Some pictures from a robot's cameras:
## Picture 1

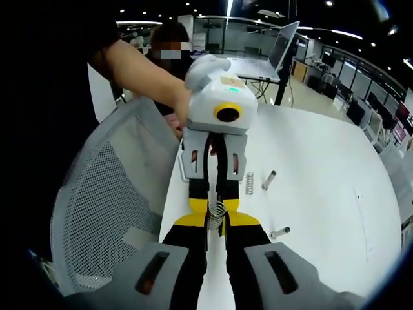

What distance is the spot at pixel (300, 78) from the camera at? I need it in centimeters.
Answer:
368.2 cm
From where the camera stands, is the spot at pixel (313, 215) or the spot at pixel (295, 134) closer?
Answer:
The spot at pixel (313, 215)
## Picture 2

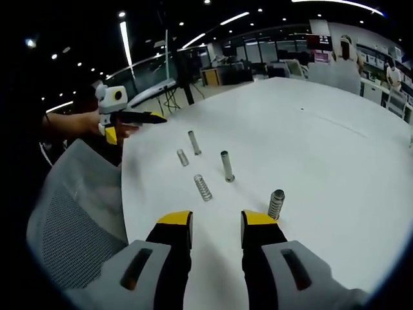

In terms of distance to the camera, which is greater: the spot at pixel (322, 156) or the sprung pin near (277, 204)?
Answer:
The spot at pixel (322, 156)
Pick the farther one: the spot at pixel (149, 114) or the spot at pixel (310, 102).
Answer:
The spot at pixel (310, 102)
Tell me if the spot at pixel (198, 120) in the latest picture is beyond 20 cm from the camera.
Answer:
Yes
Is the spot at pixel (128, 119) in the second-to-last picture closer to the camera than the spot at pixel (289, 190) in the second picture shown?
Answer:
No
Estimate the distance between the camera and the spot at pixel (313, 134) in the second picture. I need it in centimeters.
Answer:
27.1 cm
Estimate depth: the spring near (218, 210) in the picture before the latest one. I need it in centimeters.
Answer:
11.7 cm
